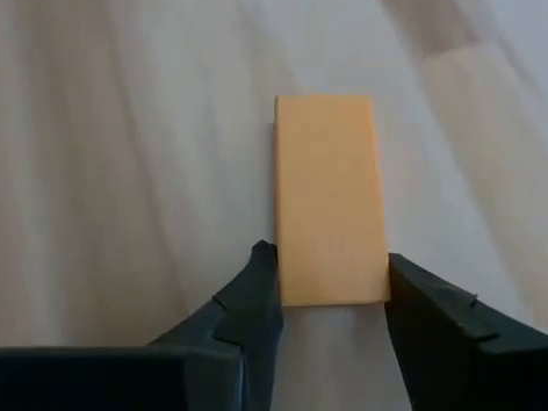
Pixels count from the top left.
The tan rectangular block near column 331, row 242: how wide?
It's about 2.8 cm across.
What's the depth of the tan rectangular block near column 331, row 242 in this frame?
Approximately 9.7 cm.
